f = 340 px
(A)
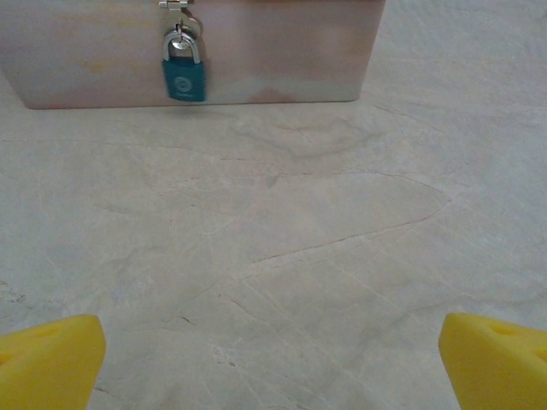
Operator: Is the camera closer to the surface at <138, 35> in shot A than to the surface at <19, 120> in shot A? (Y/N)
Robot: Y
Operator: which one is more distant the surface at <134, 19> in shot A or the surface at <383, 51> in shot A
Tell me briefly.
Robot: The surface at <383, 51> in shot A is more distant.
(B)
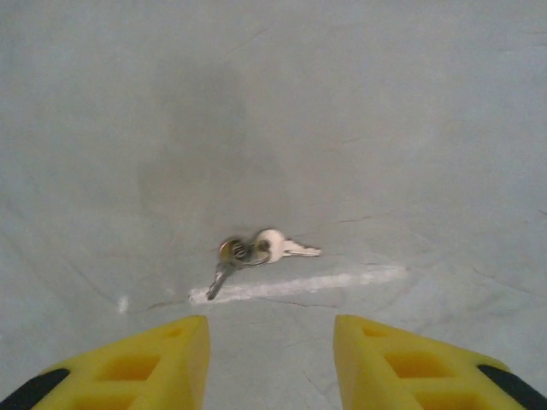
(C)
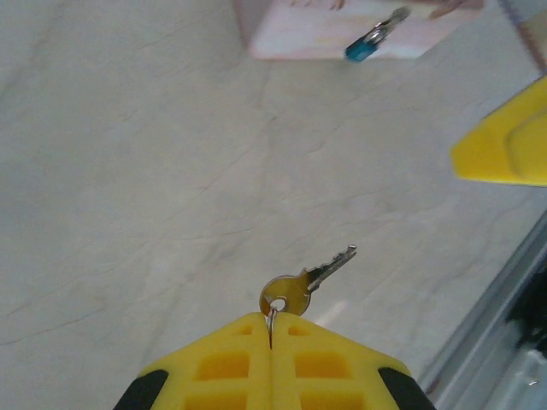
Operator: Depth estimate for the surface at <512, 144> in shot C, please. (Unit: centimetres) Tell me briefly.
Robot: Depth: 10.4cm.
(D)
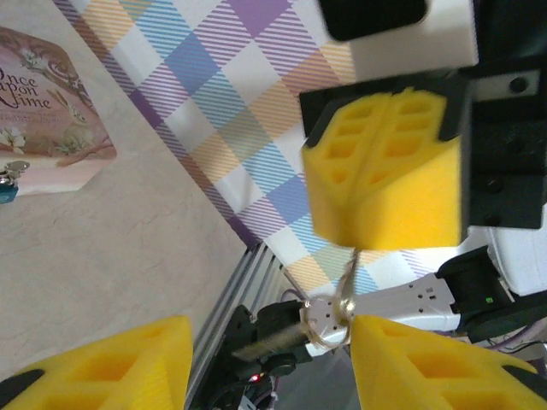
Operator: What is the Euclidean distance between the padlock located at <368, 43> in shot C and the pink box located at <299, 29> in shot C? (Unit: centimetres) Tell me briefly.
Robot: It comes to 8.3cm.
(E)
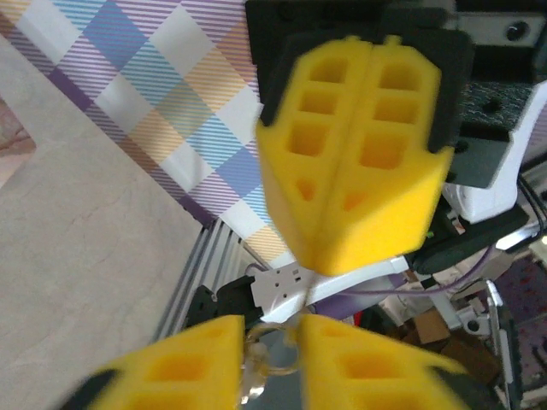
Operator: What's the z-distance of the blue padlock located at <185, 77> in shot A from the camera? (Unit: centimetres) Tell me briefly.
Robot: 20.2cm.
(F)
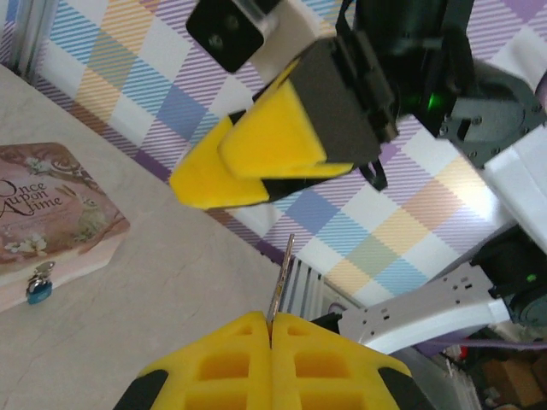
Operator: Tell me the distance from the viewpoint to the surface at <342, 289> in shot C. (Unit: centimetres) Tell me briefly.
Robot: Around 30.3cm.
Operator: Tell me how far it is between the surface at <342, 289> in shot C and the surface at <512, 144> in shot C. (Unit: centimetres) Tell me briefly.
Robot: Looks like 22.1cm.
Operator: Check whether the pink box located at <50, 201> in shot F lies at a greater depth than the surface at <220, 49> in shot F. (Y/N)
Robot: Y
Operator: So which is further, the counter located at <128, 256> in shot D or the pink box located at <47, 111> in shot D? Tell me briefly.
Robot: The counter lies farther out.
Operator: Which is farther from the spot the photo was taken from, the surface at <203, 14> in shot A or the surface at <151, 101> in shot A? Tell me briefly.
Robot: The surface at <151, 101> in shot A.
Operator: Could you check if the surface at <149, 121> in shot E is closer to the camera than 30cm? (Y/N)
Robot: N
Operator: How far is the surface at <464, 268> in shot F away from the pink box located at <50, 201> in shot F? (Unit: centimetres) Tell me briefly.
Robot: Around 52.1cm.
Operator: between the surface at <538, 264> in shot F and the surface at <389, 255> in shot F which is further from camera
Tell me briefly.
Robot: Farther: the surface at <389, 255> in shot F
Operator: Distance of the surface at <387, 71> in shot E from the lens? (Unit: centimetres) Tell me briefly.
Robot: It's about 9.1cm away.
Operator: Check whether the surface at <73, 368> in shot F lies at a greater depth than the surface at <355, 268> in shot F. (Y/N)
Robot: N
